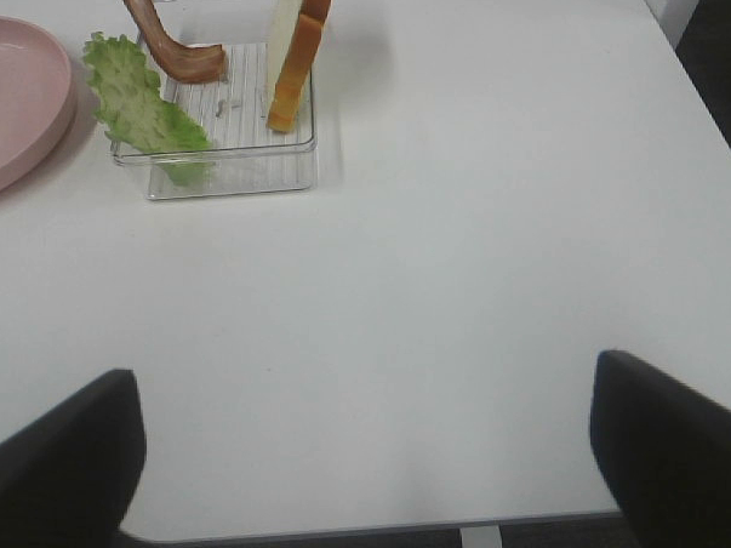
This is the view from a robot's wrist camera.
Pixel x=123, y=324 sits 37 cm from the camera.
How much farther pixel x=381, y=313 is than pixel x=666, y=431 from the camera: 27 cm.
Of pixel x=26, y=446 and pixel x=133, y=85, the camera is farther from pixel x=133, y=85.
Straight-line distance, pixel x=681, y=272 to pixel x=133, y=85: 38 cm.
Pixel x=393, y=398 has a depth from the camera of 34 cm.
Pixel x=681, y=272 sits 38 cm from the camera.
